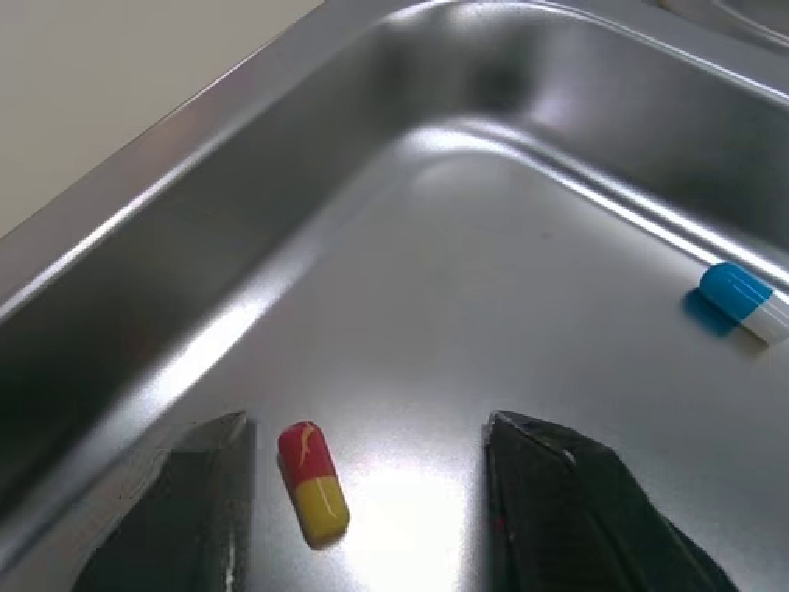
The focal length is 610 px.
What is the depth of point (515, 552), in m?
0.095
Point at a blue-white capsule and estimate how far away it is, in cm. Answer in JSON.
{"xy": [733, 288], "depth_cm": 10.8}
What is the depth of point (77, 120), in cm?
14.9
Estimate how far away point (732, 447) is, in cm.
10.3
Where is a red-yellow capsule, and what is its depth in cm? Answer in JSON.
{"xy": [312, 479], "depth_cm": 9.4}
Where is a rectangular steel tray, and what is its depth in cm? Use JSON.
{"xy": [439, 214], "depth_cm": 13.0}
